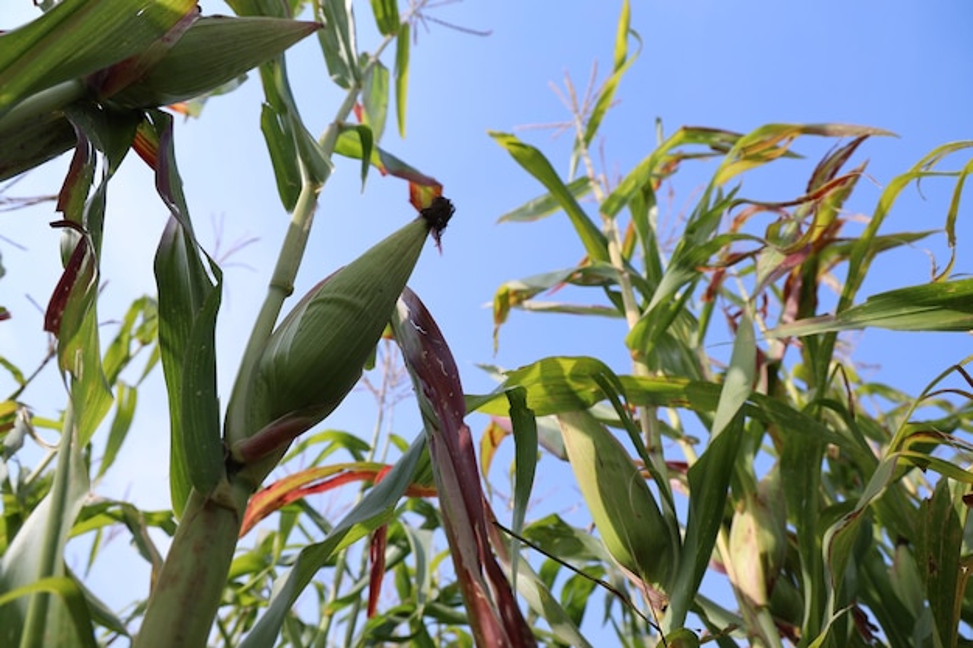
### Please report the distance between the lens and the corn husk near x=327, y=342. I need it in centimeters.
About 82.5 cm from the camera.

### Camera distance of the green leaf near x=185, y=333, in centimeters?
About 94.6 cm from the camera.

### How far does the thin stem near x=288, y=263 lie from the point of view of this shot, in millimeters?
It's about 1004 mm away.

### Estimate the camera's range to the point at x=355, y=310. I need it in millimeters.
It's about 845 mm away.

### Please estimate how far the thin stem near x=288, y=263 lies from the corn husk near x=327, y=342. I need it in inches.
The distance is about 7.9 in.

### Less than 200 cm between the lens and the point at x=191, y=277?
Yes.

